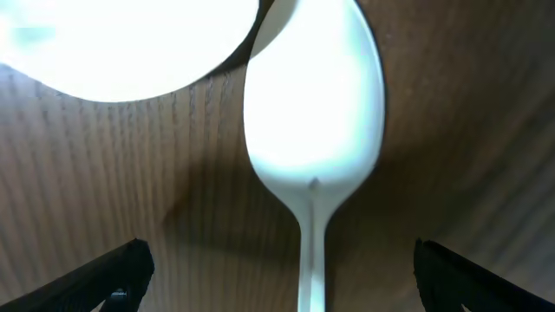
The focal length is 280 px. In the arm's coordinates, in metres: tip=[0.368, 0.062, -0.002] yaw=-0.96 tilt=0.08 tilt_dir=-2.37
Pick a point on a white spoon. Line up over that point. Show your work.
White spoon: at (315, 102)
Where the gripper would land: (276, 230)
Error right in the picture ≈ 0.010 m
Error up in the picture ≈ 0.051 m
Picture right, in the arm's axes = (cos(yaw), sin(yaw)) = (cos(-0.96), sin(-0.96)) = (0.574, -0.819)
Picture up, in the arm's axes = (-sin(yaw), cos(yaw)) = (0.819, 0.574)
Move = error right × picture right + error up × picture up = 0.010 × (0.574, -0.819) + 0.051 × (0.819, 0.574) = (0.048, 0.021) m
Goal = tip + move = (0.368, 0.062) + (0.048, 0.021) = (0.416, 0.083) m
Distance to move = √(0.048² + 0.021²) = 0.052 m
Lined up before moving (within 0.02 m)? 0.052 ≥ 0.02, so no
